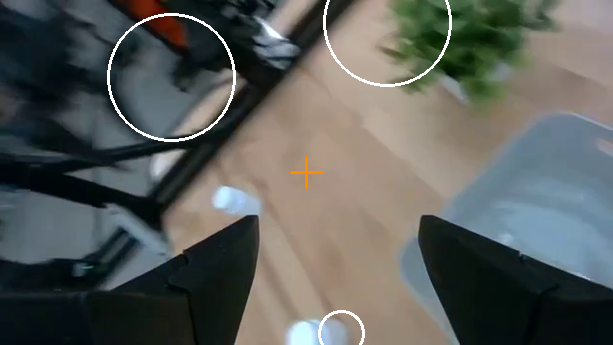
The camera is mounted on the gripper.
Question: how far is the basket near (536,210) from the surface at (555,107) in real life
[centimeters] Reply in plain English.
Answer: They're about 11.6 centimetres apart.

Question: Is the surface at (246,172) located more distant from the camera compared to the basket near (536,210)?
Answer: yes

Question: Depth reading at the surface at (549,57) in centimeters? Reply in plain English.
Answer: The depth is 34.6 centimetres.

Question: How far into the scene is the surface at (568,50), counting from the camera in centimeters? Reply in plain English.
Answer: Maybe 33.8 centimetres.

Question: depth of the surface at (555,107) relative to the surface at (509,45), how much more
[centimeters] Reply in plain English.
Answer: The surface at (555,107) is farther by 5.4 centimetres.

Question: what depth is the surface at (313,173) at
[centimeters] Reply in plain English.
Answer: Looks like 47.3 centimetres.

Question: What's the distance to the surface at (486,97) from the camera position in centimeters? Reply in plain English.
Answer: About 28.2 centimetres from the camera.

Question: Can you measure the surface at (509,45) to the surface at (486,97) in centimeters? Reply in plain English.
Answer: I get 4.7 centimetres.

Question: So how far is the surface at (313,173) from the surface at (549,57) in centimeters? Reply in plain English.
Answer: 32.2 centimetres

